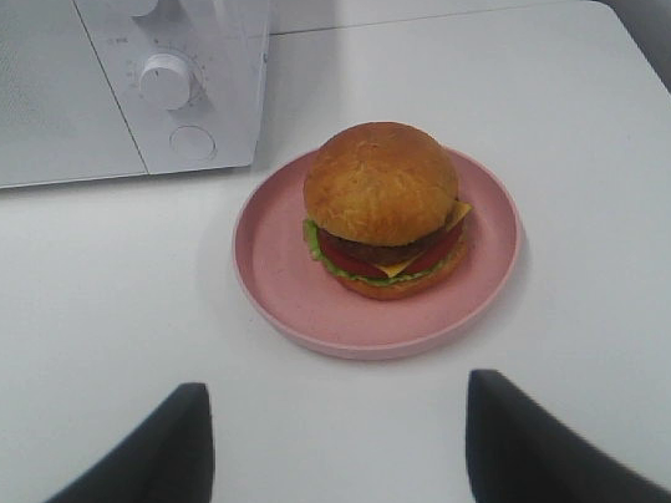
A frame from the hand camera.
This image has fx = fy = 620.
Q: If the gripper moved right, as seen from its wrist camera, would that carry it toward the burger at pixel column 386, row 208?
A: yes
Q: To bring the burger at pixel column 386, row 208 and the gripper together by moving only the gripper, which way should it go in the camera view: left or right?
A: right
